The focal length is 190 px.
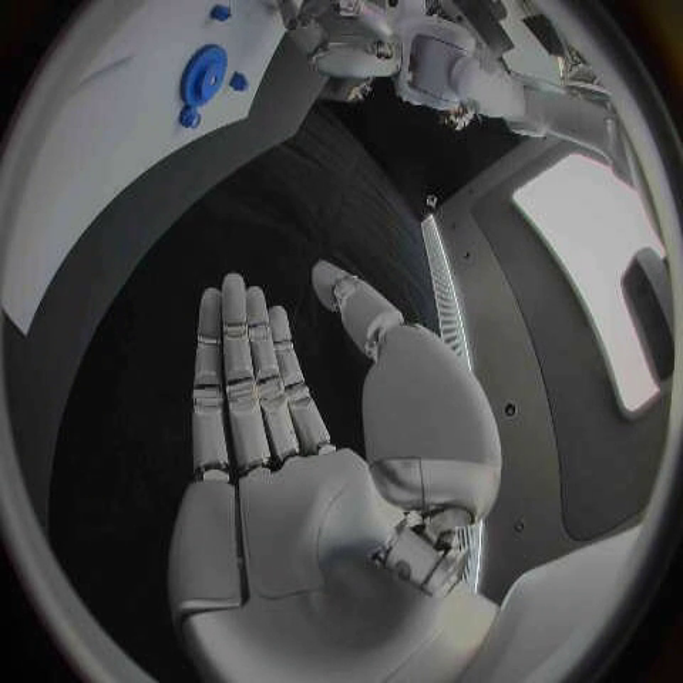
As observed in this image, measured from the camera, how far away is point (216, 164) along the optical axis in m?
0.26

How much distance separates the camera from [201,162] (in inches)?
8.21
